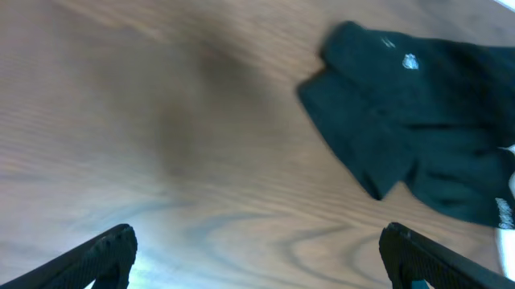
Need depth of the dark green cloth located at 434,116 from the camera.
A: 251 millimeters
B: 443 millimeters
B
